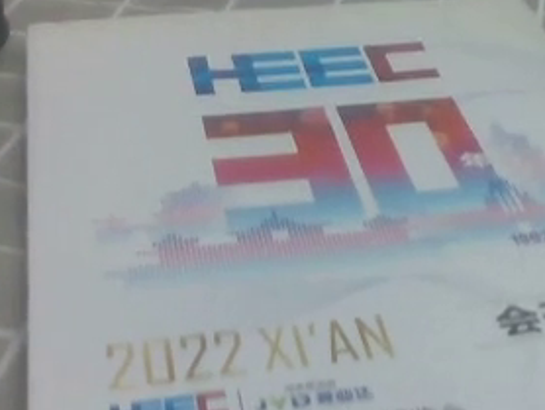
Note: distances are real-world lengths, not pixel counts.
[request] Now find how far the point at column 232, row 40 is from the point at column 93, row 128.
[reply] approximately 8.5 centimetres
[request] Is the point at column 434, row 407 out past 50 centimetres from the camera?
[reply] no
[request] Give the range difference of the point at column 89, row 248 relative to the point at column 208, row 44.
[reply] approximately -11.6 centimetres
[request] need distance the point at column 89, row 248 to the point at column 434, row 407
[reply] approximately 12.7 centimetres
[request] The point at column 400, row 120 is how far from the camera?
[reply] approximately 44.6 centimetres
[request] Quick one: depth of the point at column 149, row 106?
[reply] approximately 45.7 centimetres
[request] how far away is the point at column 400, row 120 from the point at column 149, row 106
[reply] approximately 9.5 centimetres
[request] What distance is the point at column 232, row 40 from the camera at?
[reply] approximately 50.1 centimetres
